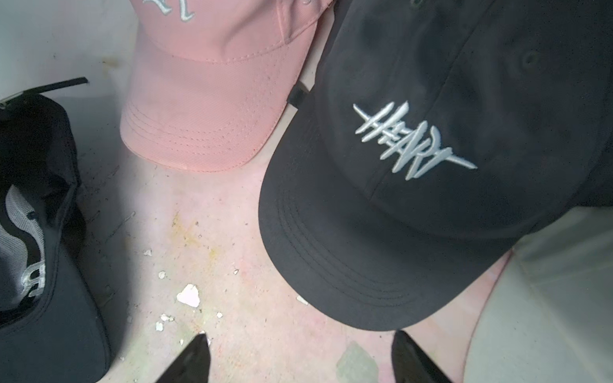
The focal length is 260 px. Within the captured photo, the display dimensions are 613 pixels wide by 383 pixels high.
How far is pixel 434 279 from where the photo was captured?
0.18 metres

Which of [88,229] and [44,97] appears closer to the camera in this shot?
[44,97]

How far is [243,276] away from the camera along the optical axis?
0.22 meters

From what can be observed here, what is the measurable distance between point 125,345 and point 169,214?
0.381 feet

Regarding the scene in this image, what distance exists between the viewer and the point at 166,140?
20.4cm

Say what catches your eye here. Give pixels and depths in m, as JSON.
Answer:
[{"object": "black HEART-stitched cap", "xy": [422, 153], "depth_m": 0.160}]

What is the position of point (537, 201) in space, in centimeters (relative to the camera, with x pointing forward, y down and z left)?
(14.6, 0.5, -12.1)

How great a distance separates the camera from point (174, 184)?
0.776 feet

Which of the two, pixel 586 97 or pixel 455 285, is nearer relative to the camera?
pixel 586 97

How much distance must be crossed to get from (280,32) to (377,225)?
0.15m

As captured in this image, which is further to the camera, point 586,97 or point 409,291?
point 409,291

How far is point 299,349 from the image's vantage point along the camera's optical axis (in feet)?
0.67

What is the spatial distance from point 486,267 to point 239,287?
17.7 centimetres

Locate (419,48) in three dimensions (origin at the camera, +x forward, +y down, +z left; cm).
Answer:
(15.1, -7.4, -6.3)

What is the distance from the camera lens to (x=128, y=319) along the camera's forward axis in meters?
0.23

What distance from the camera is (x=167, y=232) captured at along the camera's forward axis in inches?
9.15

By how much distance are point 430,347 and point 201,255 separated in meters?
0.19

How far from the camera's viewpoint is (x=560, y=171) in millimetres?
139
